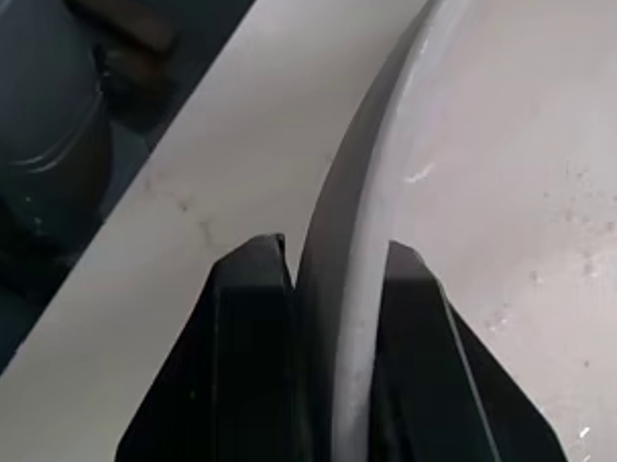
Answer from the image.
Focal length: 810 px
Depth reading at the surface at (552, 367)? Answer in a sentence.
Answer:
In camera coordinates, the surface at (552, 367) has a depth of 13.8cm.
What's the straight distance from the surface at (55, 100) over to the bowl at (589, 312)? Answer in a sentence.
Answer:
The straight-line distance between the surface at (55, 100) and the bowl at (589, 312) is 36.9cm.
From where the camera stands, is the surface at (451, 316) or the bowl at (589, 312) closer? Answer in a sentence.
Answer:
Of the bowl at (589, 312) and the surface at (451, 316), the one nearer the lens is the surface at (451, 316).
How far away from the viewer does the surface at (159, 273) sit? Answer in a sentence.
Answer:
Relative to the camera, the surface at (159, 273) sits at a depth of 26.3cm.
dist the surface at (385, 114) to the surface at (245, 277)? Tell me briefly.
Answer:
Straight-line distance, the surface at (385, 114) to the surface at (245, 277): 2.0cm.
